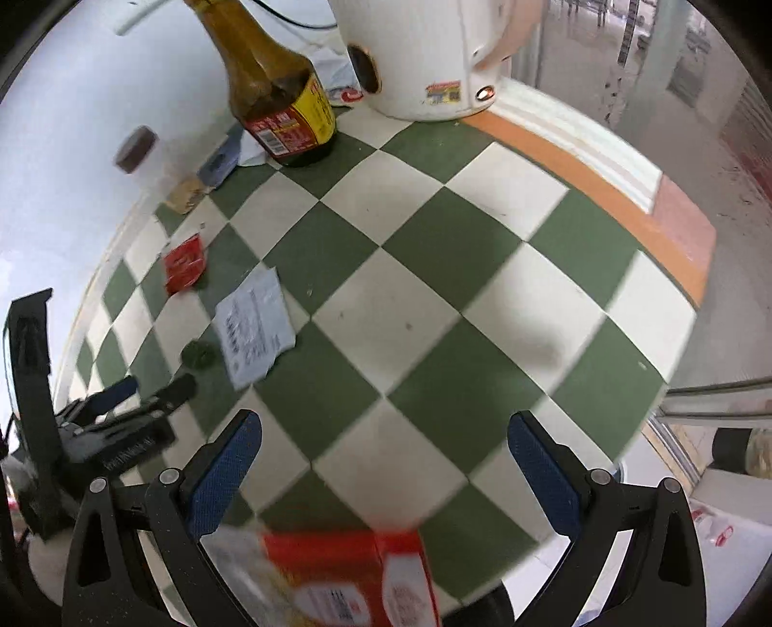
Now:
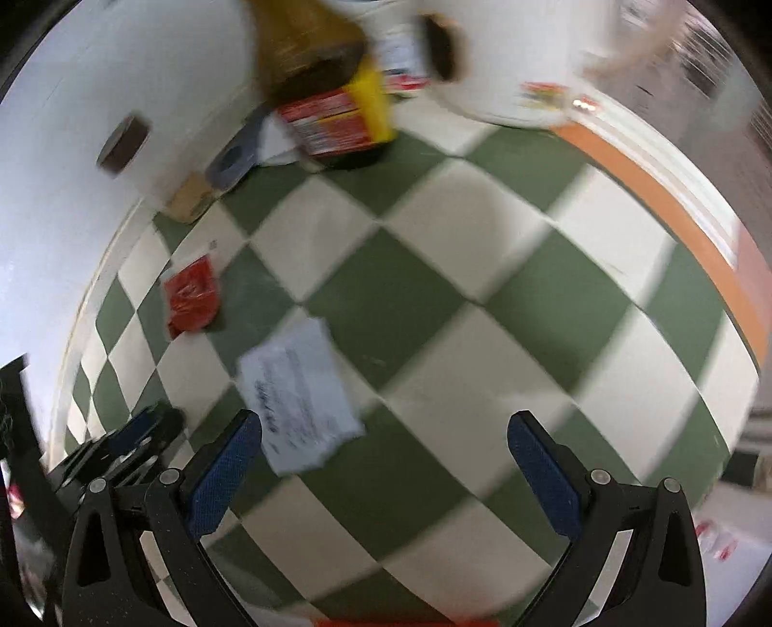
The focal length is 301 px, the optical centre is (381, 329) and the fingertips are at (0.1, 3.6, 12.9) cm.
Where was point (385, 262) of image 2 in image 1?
[322, 228]
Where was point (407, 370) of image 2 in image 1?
[333, 299]
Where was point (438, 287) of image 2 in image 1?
[359, 241]
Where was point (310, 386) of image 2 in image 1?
[263, 316]
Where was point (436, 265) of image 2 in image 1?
[358, 226]
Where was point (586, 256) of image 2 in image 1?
[479, 209]
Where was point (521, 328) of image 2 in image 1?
[420, 266]
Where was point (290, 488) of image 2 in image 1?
[246, 400]
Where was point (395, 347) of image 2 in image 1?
[325, 285]
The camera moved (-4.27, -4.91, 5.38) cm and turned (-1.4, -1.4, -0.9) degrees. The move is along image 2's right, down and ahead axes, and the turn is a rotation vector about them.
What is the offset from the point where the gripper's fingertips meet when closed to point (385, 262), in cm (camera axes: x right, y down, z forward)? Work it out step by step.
In image 1: (322, 228)
Lens distortion: too large to triangulate
Depth by eye ≈ 17.2 cm
Right of the camera ≈ 0.2 cm
Down from the camera ≈ -4.0 cm
Offset = (right, down, depth) - fingertips = (0.2, -4.0, 17.2) - (0.1, 3.6, 12.9) = (0.1, -7.6, 4.3) cm
Between the fingers? no
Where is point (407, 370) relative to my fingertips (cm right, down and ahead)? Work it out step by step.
In image 1: (333, 299)
Lens distortion: small
With the camera's turn undone = (333, 299) rotated by (1.4, 1.4, 0.9) degrees = (341, 291)
Parallax in y = 291 - 370 = -79 px
Pixels from centre = 291 - 329 = -38 px
Depth = (focal length · move down - pixels from centre · move ahead) / parallax = (301 · (-4.91) - (-38) · 5.38) / (-79) = (-1477.91 - (-204.44)) / (-79) = -1273.47 / (-79) = 16.1 cm
Right of the camera = (x - centre x) · depth / focal length = (407 - 381) · 16.1 / 301 = 1.4 cm
Down from the camera = (y - centre y) · depth / focal length = (370 - 329) · 16.1 / 301 = 2.2 cm
Offset = (right, down, depth) - fingertips = (1.4, 2.2, 16.1) - (0.1, 3.6, 12.9) = (1.3, -1.4, 3.2) cm
Between the fingers? no
